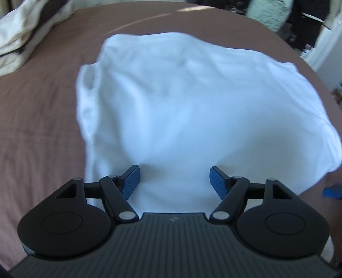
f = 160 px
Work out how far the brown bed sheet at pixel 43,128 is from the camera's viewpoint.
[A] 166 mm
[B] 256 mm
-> [A]
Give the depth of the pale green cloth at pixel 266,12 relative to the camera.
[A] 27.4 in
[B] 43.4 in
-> [A]
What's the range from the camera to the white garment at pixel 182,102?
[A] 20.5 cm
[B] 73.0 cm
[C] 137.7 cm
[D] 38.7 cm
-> [A]
